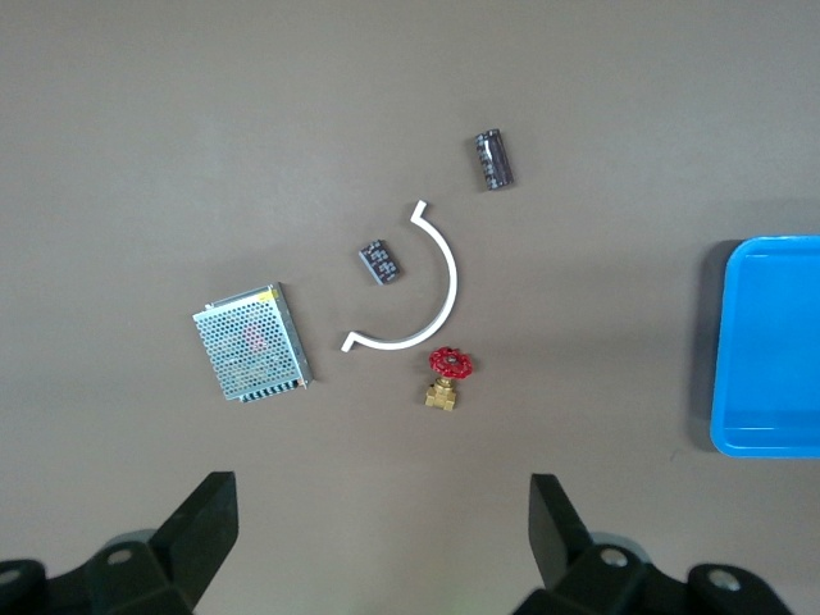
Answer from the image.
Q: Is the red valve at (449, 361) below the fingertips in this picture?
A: No.
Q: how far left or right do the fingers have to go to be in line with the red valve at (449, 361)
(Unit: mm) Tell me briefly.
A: 50 mm right to line up with the red valve at (449, 361).
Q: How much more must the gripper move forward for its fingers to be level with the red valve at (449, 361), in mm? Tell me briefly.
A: About 414 mm along the axis.
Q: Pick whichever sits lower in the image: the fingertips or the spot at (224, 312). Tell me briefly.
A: In the image, the fingertips appear lower than the spot at (224, 312).
